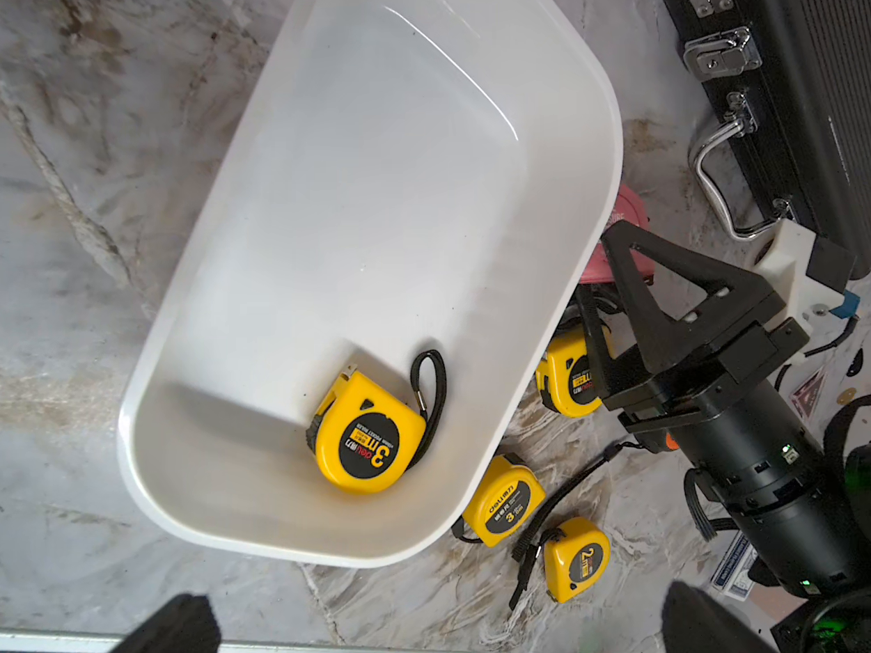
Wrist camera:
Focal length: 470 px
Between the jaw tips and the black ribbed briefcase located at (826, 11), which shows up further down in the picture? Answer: In the picture, the jaw tips appear further down.
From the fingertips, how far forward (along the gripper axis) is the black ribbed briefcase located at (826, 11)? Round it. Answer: 27 cm along the approach axis.
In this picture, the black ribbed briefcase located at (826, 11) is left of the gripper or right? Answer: From what I can see, right.
